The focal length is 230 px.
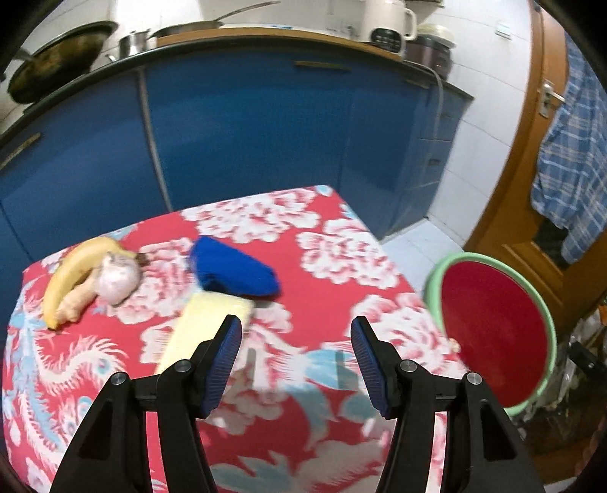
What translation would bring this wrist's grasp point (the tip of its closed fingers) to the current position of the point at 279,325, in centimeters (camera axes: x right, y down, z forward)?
(-1.5, 2.0, 5.7)

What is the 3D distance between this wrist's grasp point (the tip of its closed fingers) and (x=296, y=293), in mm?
80

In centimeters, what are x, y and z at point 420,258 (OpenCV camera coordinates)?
(58.6, -0.3, 101.5)

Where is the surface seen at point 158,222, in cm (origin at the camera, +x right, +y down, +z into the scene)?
(-18.9, -4.9, 27.3)

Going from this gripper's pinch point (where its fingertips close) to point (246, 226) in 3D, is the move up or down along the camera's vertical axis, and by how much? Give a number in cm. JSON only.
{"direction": "up", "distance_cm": 7.4}

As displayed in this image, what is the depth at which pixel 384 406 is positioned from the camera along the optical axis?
0.06 meters

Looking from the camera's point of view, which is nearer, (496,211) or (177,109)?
(177,109)

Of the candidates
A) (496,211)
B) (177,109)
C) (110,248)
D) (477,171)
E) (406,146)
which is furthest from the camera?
(477,171)

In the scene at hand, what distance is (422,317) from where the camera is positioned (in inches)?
7.64

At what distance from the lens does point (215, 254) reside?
0.18 m

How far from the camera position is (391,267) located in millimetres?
237

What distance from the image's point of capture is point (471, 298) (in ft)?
1.07

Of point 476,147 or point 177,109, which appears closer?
point 177,109

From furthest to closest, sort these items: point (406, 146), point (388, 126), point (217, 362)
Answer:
point (406, 146) → point (388, 126) → point (217, 362)

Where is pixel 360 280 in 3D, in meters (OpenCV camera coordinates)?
(0.061, 0.021, 0.224)

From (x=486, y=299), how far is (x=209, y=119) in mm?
597

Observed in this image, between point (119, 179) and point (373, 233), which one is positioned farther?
point (373, 233)

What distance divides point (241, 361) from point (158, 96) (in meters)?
0.42

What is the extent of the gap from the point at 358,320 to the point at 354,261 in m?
0.14

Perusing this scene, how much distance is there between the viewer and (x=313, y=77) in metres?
0.39

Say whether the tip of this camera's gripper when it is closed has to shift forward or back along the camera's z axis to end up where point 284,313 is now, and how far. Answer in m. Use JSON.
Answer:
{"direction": "forward", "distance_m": 0.065}

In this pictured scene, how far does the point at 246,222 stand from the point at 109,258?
0.17m

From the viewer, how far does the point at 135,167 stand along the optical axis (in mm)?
333

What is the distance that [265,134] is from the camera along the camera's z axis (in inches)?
17.52

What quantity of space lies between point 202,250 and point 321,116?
1.503 feet

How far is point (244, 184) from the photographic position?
1.646 ft
